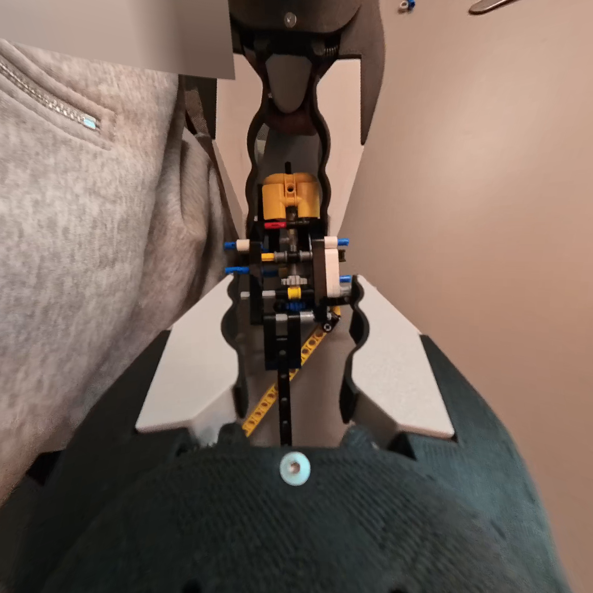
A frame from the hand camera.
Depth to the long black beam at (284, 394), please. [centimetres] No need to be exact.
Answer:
16 cm
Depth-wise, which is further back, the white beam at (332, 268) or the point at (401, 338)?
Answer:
the white beam at (332, 268)
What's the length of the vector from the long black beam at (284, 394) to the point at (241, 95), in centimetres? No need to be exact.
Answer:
18 cm
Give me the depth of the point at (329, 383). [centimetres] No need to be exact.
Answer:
20 cm
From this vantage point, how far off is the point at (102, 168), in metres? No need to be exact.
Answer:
0.15 m
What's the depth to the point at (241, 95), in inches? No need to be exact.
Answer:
5 in
